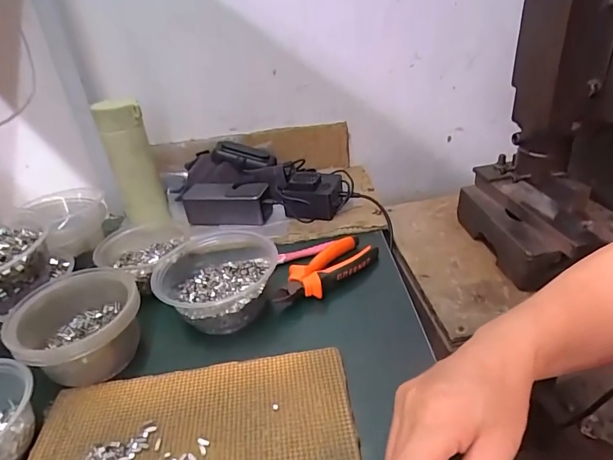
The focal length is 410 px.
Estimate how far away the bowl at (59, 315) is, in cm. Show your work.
Edge pixels: (0, 334), (140, 333)
Actual span ≈ 14.1 cm
Span in pixels = √((140 - 0)² + (334 - 333)²) = 140 px
Depth = focal length × actual span / span in pixels = 410 × 14.1 / 140 = 41.3 cm
